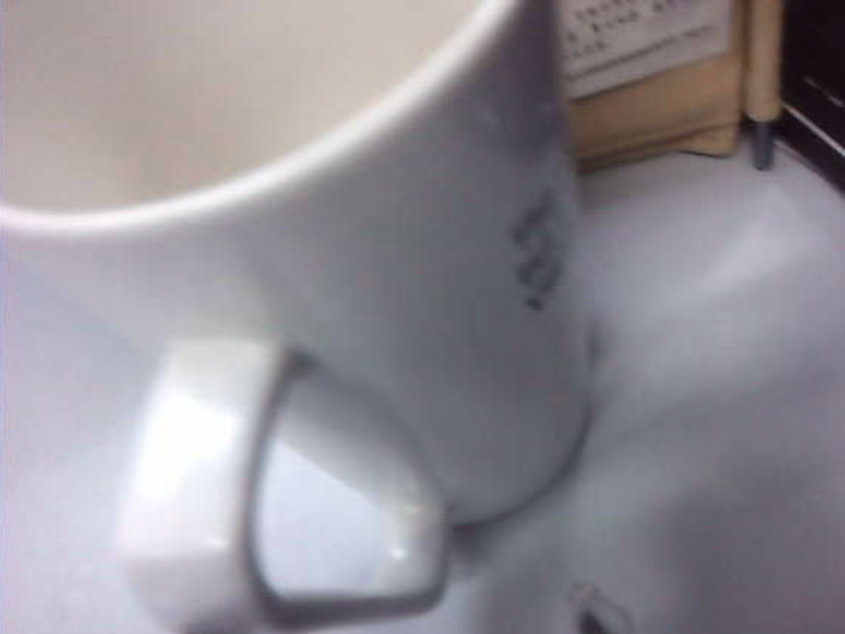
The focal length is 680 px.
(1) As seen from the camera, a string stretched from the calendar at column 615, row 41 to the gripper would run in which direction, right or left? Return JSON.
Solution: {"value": "left"}
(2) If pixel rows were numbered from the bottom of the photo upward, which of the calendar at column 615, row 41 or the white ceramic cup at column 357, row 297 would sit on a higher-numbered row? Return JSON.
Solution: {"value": "the calendar"}
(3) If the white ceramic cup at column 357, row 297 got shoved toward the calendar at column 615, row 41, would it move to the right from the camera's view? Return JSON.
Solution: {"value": "yes"}
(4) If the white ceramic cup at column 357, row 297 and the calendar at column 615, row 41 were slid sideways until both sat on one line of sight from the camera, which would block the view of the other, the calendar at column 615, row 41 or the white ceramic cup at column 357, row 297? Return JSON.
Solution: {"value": "the white ceramic cup"}
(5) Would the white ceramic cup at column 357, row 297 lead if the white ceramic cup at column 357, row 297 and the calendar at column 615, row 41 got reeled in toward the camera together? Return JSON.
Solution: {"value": "yes"}
